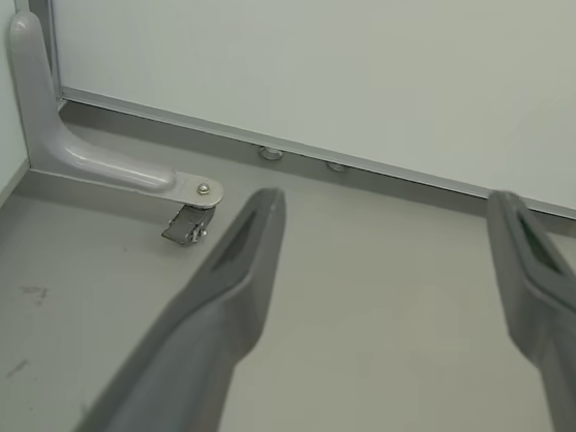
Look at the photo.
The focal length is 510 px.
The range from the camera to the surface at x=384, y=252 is 71.3 centimeters.
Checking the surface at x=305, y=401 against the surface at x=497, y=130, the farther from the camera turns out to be the surface at x=497, y=130.
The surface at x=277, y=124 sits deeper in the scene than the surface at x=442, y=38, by 12.2 centimeters.
